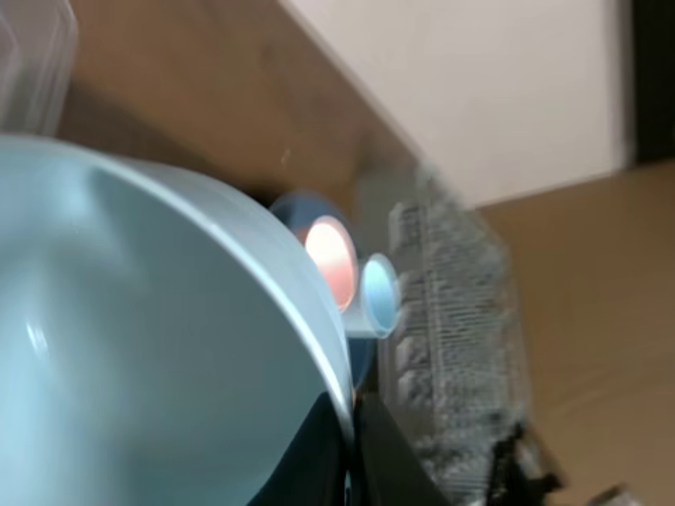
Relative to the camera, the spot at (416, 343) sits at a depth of 54.1 cm.
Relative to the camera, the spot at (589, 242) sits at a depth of 99.7 cm.
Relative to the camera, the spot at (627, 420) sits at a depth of 86.6 cm.
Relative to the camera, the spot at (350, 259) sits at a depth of 40.7 cm.
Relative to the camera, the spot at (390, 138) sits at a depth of 78.8 cm.
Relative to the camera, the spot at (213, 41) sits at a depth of 43.8 cm.
